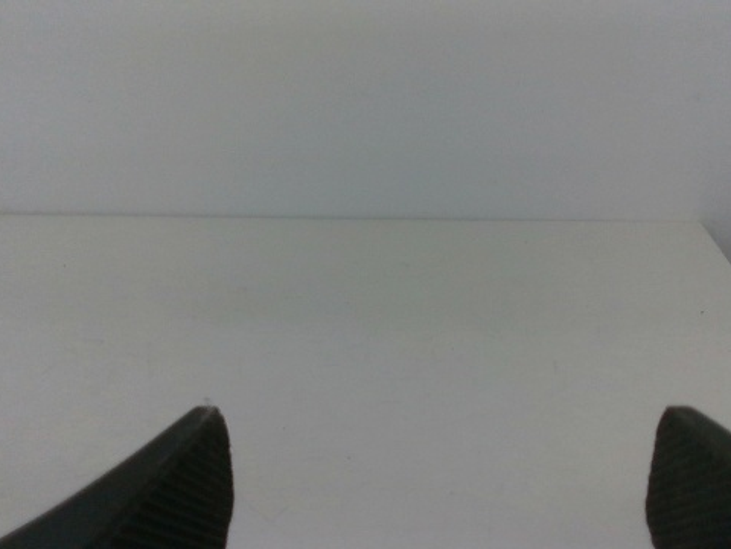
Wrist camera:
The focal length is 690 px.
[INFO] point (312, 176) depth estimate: 64.4 cm.
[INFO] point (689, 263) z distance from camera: 54.6 cm.
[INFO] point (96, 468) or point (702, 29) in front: Point (96, 468).
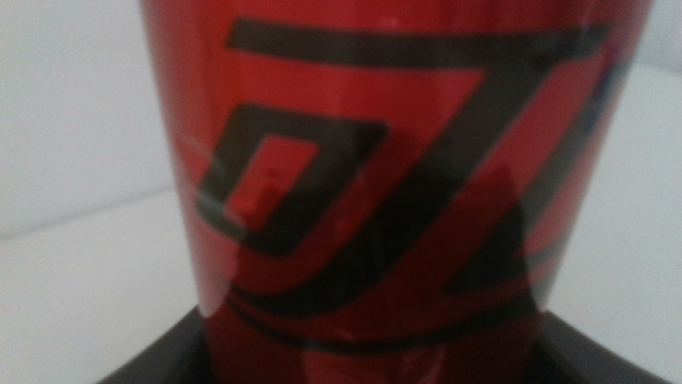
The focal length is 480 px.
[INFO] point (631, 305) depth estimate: 21.9 cm.
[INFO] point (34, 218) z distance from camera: 21.2 cm.
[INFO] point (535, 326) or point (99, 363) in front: Point (535, 326).
